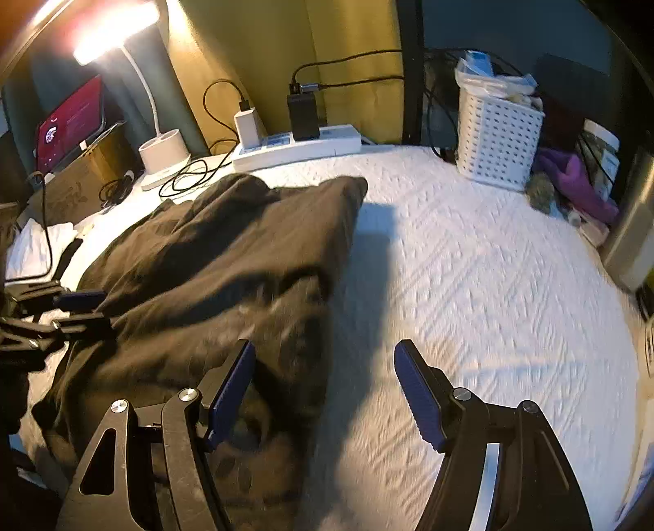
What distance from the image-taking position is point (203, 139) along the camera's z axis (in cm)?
37.8

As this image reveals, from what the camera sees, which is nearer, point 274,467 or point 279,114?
point 274,467

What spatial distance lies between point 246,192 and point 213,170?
19.5 cm

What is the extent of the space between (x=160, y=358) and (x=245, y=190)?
159mm

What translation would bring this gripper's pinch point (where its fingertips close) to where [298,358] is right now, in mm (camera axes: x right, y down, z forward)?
(-15, 3, -8)

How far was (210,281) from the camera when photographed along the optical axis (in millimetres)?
160

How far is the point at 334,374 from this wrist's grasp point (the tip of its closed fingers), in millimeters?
24

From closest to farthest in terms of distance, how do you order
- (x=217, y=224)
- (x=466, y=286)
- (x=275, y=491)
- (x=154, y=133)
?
1. (x=275, y=491)
2. (x=466, y=286)
3. (x=217, y=224)
4. (x=154, y=133)

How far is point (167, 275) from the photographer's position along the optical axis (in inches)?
6.67

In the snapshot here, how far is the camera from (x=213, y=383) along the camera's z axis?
7.8 cm

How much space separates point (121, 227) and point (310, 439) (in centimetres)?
38.9

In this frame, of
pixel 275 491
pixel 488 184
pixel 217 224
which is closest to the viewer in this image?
pixel 275 491

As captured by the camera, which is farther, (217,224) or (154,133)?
(154,133)

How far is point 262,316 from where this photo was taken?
0.436 ft

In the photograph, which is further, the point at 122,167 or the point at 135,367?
the point at 122,167

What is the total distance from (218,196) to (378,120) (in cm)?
25.5

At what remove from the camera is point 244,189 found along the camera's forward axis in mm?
211

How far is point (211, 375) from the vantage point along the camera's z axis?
8.2 centimetres

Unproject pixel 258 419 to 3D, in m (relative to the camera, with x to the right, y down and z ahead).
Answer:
(-0.034, 0.070, 0.110)

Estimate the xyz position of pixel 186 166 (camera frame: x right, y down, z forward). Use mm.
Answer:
(-239, -194, 353)

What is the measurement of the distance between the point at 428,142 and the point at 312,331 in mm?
340

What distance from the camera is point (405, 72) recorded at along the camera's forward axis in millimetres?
229

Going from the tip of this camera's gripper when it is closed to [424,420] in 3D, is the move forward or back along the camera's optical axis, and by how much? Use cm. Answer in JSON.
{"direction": "back", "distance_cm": 5.6}

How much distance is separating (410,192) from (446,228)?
64mm

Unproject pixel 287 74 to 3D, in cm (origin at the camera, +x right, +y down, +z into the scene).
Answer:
(-5.5, -29.6, 27.2)

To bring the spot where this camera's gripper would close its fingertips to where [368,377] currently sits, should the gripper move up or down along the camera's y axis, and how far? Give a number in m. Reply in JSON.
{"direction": "down", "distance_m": 0.021}

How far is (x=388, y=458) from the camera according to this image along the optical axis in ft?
0.352
